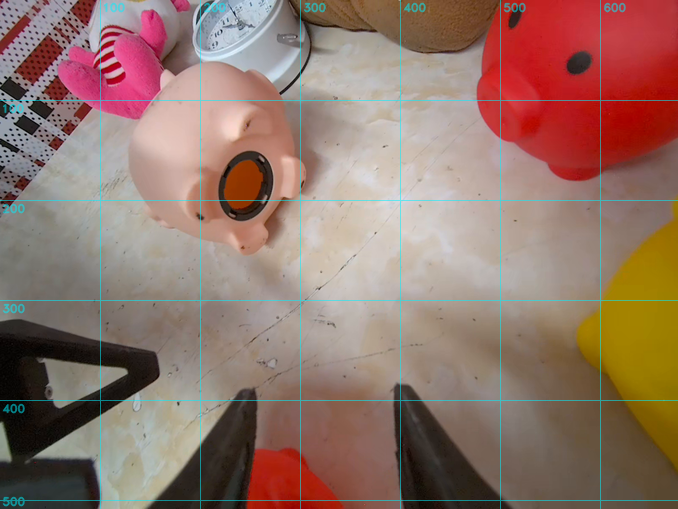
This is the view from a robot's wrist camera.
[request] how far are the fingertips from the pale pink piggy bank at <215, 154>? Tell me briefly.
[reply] 139 millimeters.
